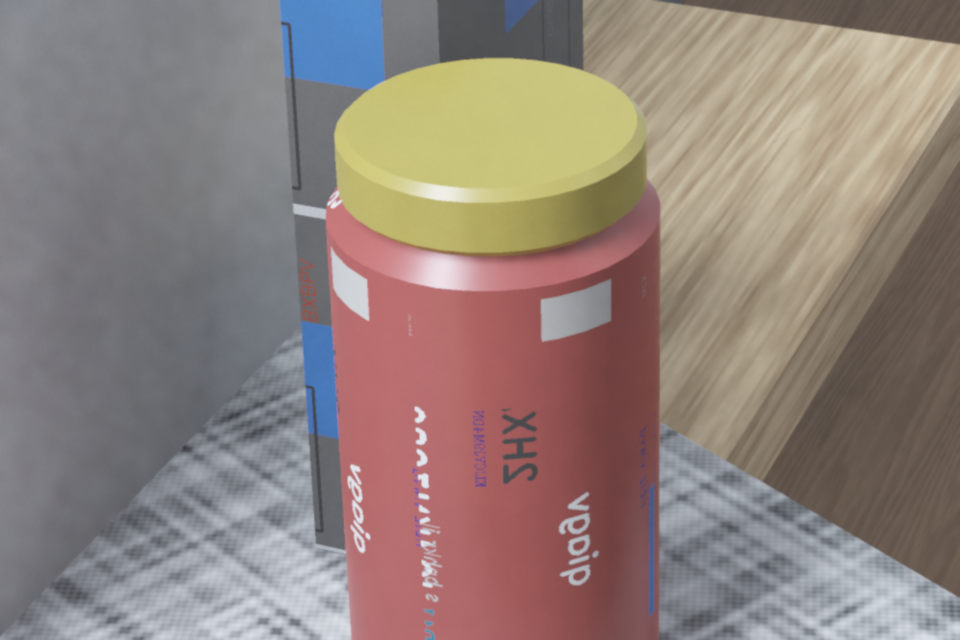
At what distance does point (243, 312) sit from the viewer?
2.558 feet

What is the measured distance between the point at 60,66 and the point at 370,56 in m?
0.07

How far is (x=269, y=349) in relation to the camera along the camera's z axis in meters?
0.80

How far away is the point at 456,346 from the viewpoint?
590 mm

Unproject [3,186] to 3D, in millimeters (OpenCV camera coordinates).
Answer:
(-105, -29, 657)

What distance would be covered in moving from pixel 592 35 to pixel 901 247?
0.14 meters

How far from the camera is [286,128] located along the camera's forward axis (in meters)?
0.78

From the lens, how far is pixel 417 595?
62.5 cm

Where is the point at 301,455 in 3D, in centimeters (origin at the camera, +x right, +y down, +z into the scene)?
(-4.5, 3.4, 75.6)

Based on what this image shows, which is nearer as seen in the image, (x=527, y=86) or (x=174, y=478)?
(x=527, y=86)

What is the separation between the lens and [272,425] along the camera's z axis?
0.77 meters

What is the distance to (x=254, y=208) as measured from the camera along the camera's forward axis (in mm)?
774

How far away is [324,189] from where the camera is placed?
66.7 centimetres

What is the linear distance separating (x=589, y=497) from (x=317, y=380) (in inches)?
4.08

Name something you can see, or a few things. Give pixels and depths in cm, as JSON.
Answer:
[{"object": "jar", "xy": [497, 356], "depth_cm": 59.0}]

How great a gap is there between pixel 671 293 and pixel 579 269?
0.24 metres

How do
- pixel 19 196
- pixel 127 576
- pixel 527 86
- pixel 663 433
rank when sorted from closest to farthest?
pixel 527 86
pixel 19 196
pixel 127 576
pixel 663 433

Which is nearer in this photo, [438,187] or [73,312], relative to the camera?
[438,187]
